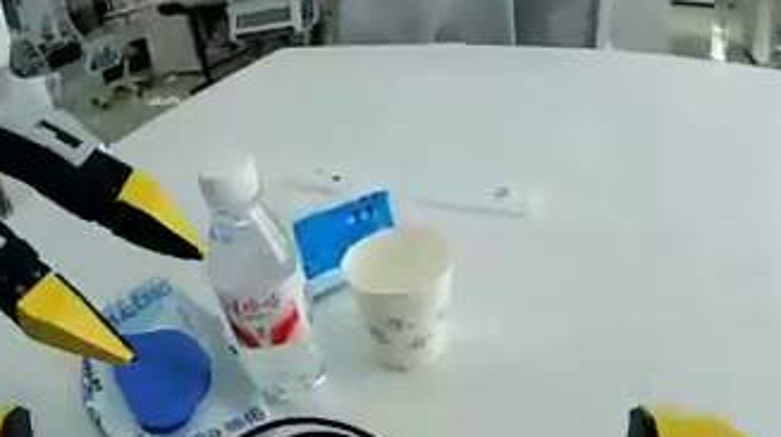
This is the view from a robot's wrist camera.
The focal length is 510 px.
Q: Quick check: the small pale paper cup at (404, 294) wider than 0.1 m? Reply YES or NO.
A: NO
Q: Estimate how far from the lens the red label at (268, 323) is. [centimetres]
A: 30.5
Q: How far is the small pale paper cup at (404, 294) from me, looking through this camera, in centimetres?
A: 30.8
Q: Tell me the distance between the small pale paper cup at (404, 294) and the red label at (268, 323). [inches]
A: 3.4
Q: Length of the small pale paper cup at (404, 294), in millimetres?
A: 98
